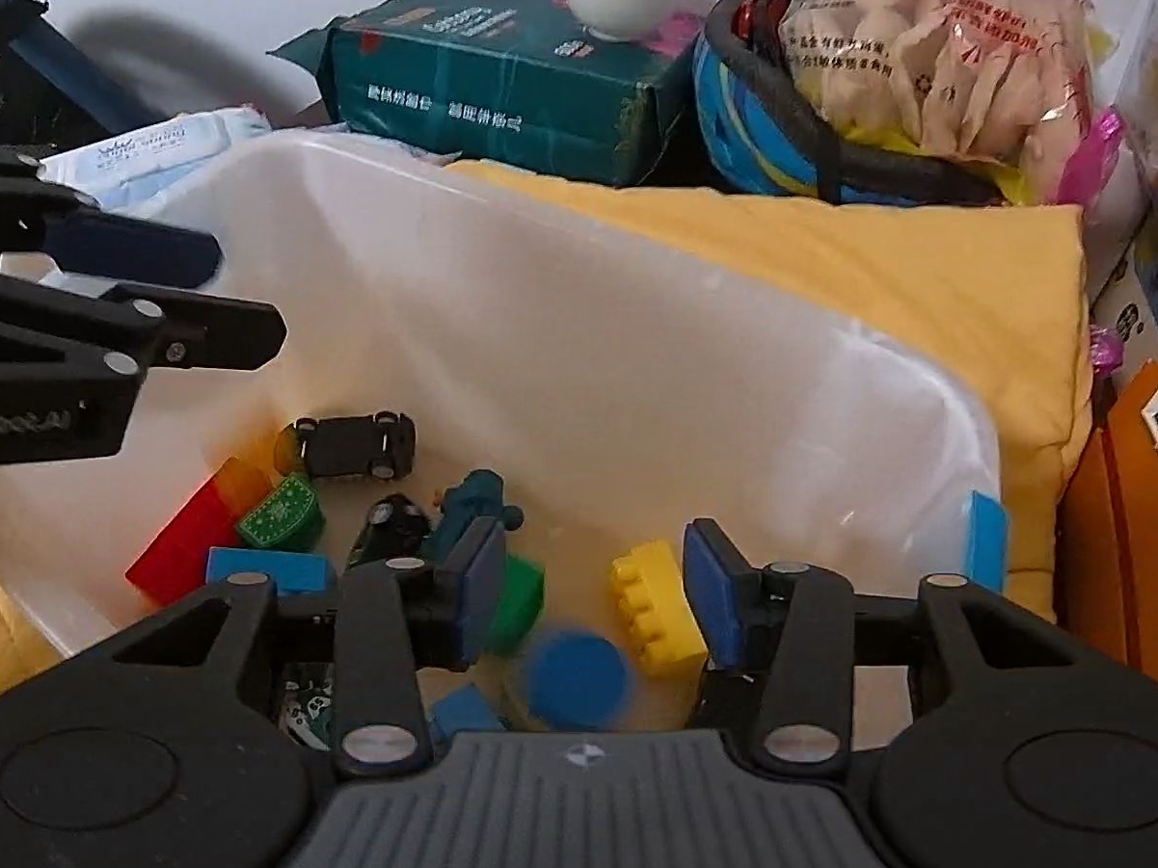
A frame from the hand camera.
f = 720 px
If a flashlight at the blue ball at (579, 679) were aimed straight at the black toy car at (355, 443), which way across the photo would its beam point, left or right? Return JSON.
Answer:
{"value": "left"}
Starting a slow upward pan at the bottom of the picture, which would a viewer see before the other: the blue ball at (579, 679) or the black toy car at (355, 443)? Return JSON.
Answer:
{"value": "the blue ball"}
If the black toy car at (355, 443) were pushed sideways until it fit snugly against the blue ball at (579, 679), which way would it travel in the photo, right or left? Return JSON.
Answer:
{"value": "right"}
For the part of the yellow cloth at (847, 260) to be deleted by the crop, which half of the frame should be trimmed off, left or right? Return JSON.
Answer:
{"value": "right"}
